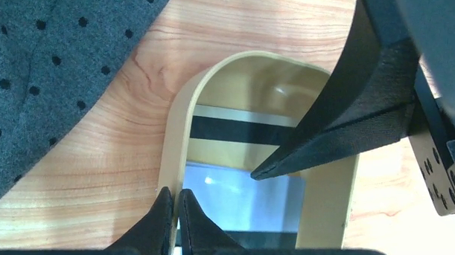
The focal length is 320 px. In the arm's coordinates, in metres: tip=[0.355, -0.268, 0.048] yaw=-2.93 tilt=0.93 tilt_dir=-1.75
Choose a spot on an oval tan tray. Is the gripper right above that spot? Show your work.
Oval tan tray: pixel (259, 82)
Spot straight below the gripper: (150, 185)
Error right in the image ~ 0.063 m
Error up in the image ~ 0.062 m
Image right, in the arm's axes = (cos(yaw), sin(yaw)) = (cos(-2.93), sin(-2.93)) = (-0.978, -0.210)
Image up, in the arm's axes = (-sin(yaw), cos(yaw)) = (0.210, -0.978)
Move = error right * image right + error up * image up = 0.063 * (-0.978, -0.210) + 0.062 * (0.210, -0.978) = (-0.049, -0.074) m
Target = tip + move = (0.355, -0.268) + (-0.049, -0.074) = (0.306, -0.342) m
Length of the move = sqrt((-0.049)**2 + (-0.074)**2) = 0.089 m
Lined up (within 0.02 m)? 0.089 >= 0.02, so no
